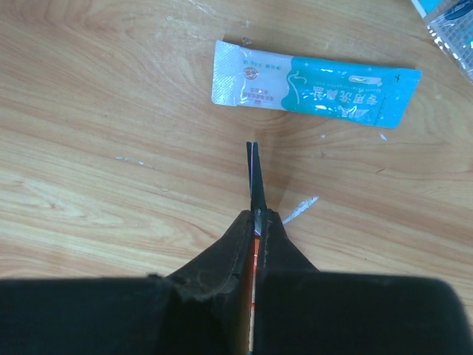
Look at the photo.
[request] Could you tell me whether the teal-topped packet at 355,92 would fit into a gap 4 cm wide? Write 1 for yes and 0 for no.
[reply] 1
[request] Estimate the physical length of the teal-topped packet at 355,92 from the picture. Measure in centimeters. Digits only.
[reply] 7.5
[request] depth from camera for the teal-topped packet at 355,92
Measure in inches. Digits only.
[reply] 4.9
